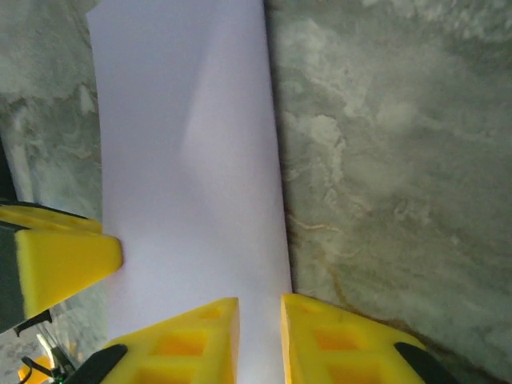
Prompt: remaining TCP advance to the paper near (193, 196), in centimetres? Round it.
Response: 3 centimetres.

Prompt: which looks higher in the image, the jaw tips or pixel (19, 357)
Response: The jaw tips.

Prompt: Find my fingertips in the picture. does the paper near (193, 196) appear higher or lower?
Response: Higher.

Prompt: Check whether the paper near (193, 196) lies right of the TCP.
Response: No.

